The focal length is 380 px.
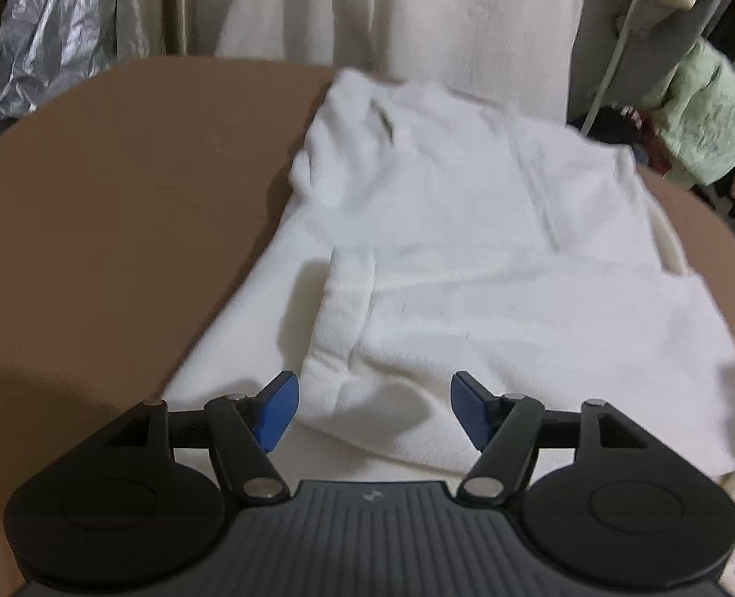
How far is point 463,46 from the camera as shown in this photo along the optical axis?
2.021 feet

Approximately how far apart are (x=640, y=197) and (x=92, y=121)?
0.767m

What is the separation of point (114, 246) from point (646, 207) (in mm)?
605

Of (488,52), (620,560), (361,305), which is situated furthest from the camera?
(488,52)

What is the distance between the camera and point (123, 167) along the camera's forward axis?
0.317 metres

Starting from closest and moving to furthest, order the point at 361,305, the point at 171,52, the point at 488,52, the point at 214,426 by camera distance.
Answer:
the point at 214,426 → the point at 361,305 → the point at 488,52 → the point at 171,52

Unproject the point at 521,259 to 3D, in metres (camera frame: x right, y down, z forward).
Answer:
(0.112, -0.028, 0.255)

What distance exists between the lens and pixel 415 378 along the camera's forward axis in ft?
0.635

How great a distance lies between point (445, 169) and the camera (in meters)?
0.340

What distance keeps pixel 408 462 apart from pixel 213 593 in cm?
15.2

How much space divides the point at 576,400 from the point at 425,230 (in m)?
0.167

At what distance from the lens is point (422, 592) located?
3.9 centimetres

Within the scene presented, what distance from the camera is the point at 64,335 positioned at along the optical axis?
0.662ft

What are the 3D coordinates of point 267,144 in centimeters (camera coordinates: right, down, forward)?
(-10.7, -16.4, 36.6)

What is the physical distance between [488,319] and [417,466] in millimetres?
99

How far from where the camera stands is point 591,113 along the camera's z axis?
2.663ft

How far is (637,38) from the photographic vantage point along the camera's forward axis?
567mm

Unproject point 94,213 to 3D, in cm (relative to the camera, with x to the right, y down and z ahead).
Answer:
(-25.3, -8.0, 27.2)

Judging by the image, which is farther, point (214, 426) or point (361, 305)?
point (361, 305)

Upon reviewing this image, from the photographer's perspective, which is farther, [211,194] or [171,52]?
[171,52]

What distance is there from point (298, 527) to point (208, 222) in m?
0.281

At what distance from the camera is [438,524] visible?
5.2 centimetres
